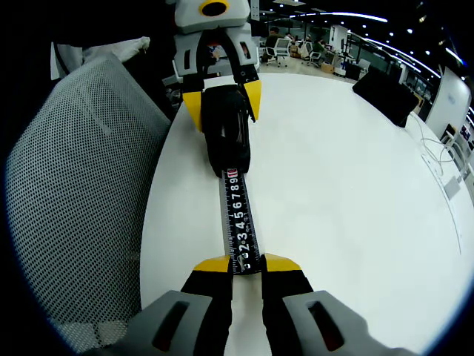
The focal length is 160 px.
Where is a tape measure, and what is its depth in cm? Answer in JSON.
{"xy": [244, 251], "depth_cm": 11.9}
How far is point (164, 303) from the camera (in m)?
0.045
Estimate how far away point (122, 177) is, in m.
0.160
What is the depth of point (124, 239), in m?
0.134
